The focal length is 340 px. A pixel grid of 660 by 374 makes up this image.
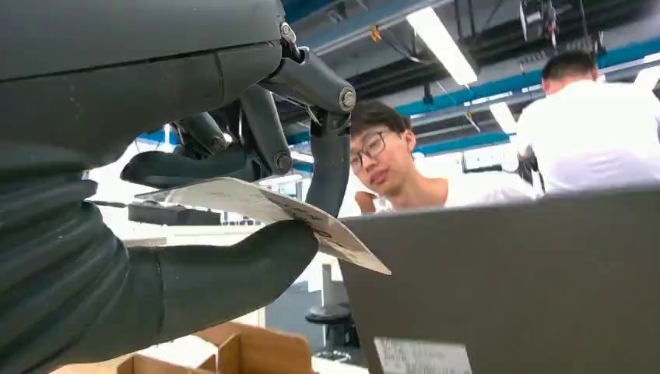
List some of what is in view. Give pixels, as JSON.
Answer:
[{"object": "card", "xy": [273, 209]}]

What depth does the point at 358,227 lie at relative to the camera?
0.724 ft
